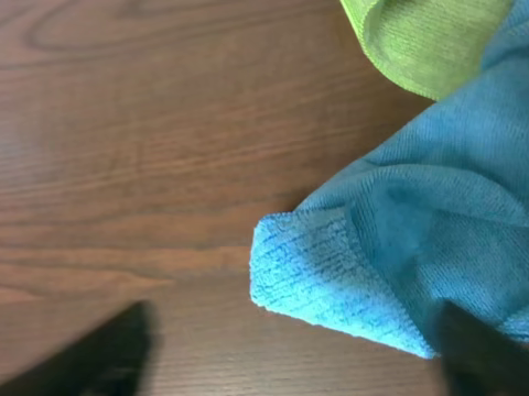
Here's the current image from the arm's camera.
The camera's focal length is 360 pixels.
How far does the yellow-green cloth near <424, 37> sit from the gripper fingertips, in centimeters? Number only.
19.0
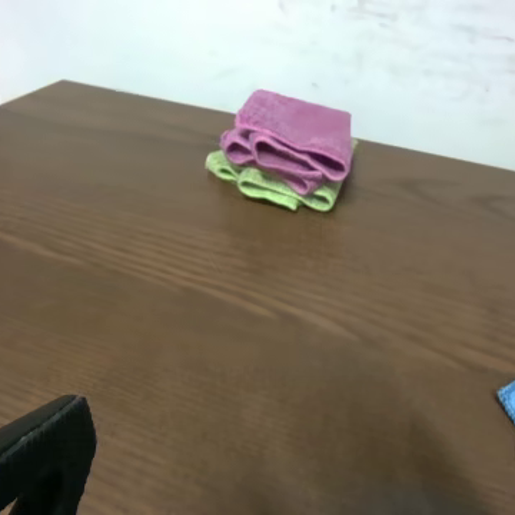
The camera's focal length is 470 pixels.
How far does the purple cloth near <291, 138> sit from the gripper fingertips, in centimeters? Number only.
36.0
